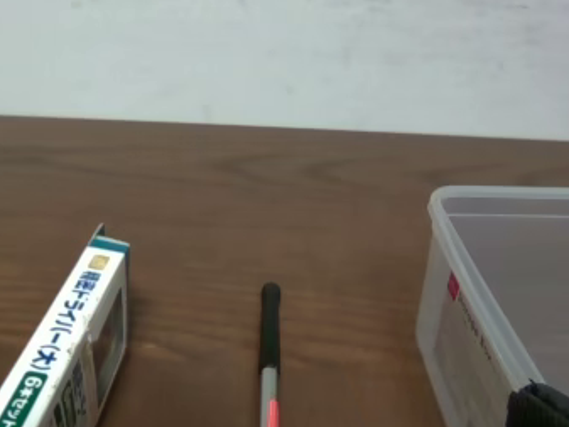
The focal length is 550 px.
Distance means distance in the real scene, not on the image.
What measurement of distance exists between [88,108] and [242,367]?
1.297ft

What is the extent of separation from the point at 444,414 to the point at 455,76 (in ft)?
1.27

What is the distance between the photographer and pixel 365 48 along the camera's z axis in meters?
0.56

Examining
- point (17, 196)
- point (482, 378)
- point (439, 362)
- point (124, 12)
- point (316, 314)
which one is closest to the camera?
point (482, 378)

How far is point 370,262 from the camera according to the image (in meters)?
0.42

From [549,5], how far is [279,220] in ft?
1.10

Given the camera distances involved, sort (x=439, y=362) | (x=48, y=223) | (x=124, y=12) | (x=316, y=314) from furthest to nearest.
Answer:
(x=124, y=12) > (x=48, y=223) > (x=316, y=314) > (x=439, y=362)

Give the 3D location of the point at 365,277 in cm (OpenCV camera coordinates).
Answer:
(5.7, 4.6, 39.9)

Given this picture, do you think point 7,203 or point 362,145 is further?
point 362,145

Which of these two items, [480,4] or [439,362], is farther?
[480,4]

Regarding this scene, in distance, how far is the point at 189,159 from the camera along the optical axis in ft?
1.78

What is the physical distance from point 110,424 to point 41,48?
43.2 centimetres

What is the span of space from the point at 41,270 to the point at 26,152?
202 mm

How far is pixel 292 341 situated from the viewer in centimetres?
34.1

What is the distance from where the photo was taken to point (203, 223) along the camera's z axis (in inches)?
17.52

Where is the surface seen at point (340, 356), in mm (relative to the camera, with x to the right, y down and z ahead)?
(33, 87, 333)

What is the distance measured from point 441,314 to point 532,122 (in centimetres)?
40.0

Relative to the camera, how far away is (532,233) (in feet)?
1.02

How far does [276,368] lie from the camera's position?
0.967 ft

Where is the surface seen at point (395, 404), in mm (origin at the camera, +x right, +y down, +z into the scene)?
(60, 105, 306)

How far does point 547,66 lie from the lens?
574 mm

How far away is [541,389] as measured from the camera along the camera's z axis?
9.0 cm

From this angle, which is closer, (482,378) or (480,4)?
(482,378)
